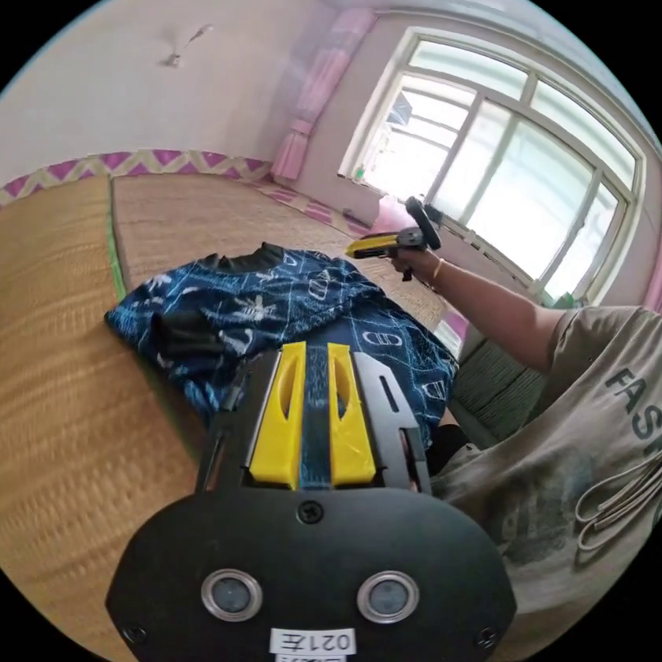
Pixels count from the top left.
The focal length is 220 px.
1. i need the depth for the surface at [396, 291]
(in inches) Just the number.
34.0
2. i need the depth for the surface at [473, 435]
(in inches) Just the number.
62.4
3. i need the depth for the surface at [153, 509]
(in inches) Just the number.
5.7
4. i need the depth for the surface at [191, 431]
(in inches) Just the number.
9.4
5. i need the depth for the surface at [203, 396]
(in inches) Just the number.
10.3
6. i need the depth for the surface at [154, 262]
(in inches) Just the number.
17.3
